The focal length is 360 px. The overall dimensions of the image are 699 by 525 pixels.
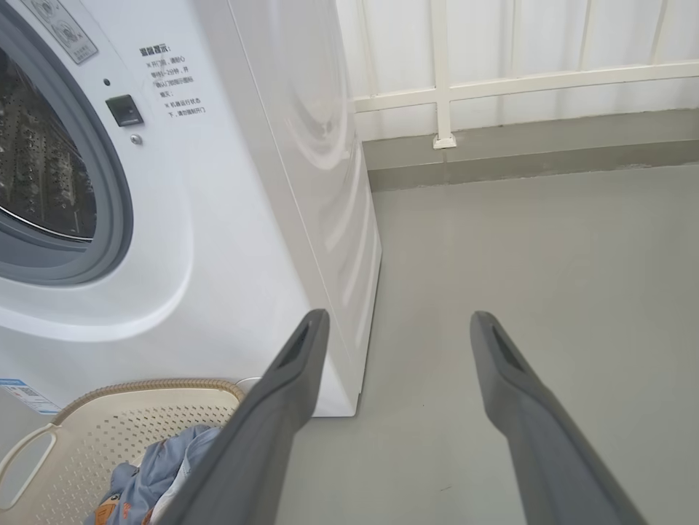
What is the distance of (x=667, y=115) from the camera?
96.4 cm

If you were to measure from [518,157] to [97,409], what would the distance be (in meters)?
1.065

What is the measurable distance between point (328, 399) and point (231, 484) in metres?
0.456

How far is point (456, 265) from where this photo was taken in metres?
0.748

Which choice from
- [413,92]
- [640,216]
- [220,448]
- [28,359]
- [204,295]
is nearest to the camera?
[220,448]

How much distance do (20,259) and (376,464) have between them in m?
0.500

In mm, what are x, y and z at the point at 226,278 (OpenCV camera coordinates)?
(-120, 16, 367)

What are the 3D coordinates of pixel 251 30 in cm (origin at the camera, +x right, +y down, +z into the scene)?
(-7.6, -18.1, 28.4)

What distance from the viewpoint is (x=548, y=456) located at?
59 millimetres

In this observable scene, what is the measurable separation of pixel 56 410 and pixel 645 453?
87.6 cm

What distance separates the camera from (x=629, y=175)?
874mm

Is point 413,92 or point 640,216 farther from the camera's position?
point 413,92

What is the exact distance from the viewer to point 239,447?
63 mm

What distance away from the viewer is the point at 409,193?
1064mm

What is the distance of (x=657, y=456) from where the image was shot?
1.257 feet

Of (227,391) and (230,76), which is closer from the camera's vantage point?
(230,76)

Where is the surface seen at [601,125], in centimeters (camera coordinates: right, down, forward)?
(76.1, -41.5, 99.8)

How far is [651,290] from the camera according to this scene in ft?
1.877

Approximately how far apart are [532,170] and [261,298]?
91.6 cm

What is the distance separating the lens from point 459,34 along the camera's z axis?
94.7 centimetres

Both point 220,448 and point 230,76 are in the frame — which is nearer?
point 220,448

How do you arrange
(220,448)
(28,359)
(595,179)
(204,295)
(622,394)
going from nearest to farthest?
1. (220,448)
2. (204,295)
3. (622,394)
4. (28,359)
5. (595,179)

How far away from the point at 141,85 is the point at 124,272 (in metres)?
0.225
